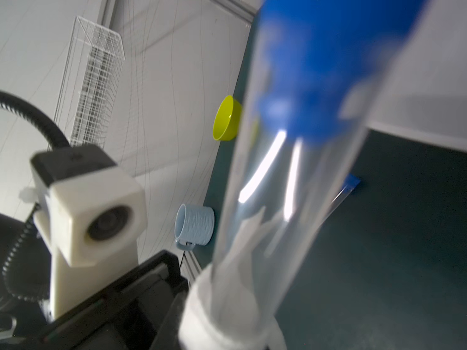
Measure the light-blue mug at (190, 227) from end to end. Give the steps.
Actual size ≈ 10.5 cm
Endpoints: (174, 225), (213, 231)
Size in pixels = √((213 − 174)² + (231 − 225)²) = 39 px
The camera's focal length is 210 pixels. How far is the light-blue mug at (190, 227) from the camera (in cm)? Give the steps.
Depth = focal length × actual size / size in pixels = 210 × 10.5 / 39 = 56.5 cm
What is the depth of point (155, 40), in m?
0.605
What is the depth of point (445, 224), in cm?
17.7
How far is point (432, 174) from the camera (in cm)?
19.1
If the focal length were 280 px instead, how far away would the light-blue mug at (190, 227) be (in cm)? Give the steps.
Depth = focal length × actual size / size in pixels = 280 × 10.5 / 39 = 75.4 cm
